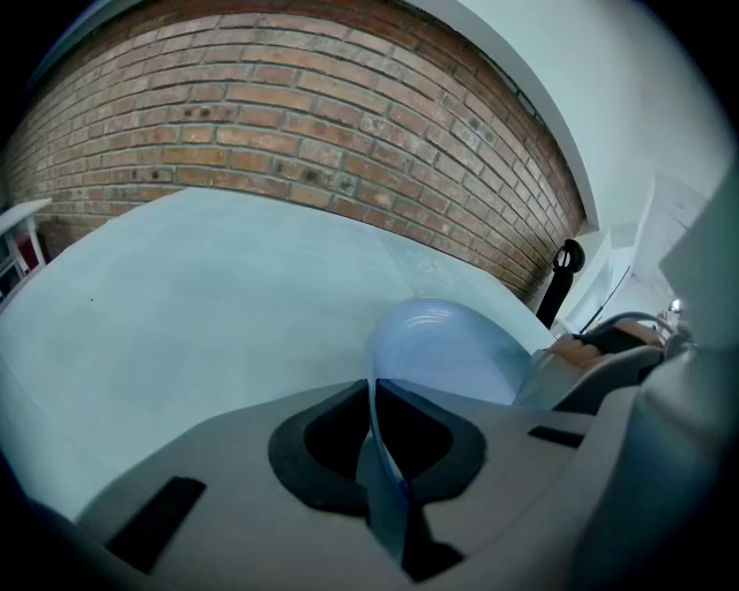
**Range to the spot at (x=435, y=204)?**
~0.502 m

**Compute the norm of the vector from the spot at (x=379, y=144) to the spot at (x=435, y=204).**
~0.250 m

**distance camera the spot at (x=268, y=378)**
~0.101 m

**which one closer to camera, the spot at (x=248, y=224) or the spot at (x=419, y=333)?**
the spot at (x=419, y=333)

